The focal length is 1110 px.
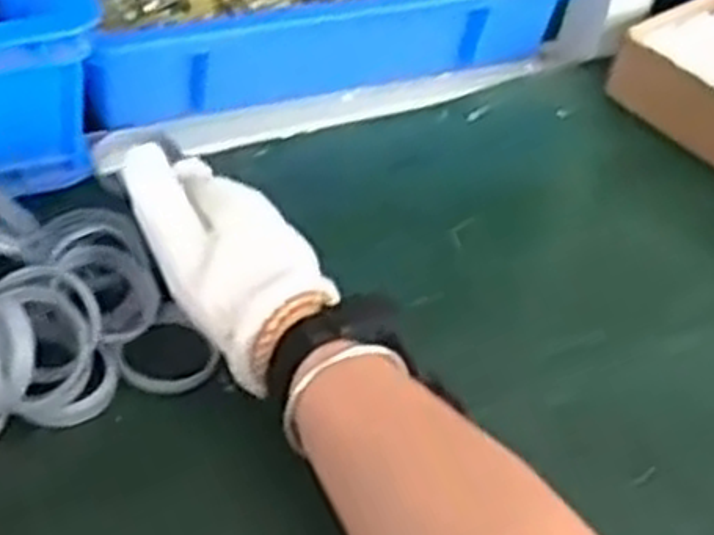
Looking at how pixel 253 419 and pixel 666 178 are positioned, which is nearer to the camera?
pixel 253 419

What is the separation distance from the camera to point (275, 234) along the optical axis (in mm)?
583

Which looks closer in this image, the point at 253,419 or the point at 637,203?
the point at 253,419

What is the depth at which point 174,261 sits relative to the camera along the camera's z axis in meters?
0.554

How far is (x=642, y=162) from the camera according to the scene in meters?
0.791

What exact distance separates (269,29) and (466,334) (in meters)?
0.241

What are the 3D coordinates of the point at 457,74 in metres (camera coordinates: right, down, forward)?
(0.072, -0.140, 0.823)

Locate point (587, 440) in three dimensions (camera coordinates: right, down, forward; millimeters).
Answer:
(129, 98, 637)

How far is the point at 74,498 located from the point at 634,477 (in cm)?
29.8

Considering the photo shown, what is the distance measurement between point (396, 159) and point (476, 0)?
12.5 cm

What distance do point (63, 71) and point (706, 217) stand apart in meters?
0.430

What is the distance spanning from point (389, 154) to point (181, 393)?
26.3 cm

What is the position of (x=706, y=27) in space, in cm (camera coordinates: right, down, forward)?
(25.2, -17.3, 83.7)

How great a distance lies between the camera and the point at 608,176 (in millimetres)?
776

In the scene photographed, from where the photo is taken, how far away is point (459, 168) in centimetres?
76.2

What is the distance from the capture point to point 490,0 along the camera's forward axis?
785mm

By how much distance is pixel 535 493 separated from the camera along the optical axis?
0.444 meters

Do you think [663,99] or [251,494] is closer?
[251,494]

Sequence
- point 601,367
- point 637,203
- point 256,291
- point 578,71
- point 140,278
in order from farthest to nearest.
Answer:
point 578,71
point 637,203
point 601,367
point 140,278
point 256,291

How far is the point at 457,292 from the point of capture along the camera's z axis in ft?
2.251

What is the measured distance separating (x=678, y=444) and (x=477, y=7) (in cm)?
33.2

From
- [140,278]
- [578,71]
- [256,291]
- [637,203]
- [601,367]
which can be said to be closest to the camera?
[256,291]

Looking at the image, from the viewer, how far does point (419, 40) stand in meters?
0.804
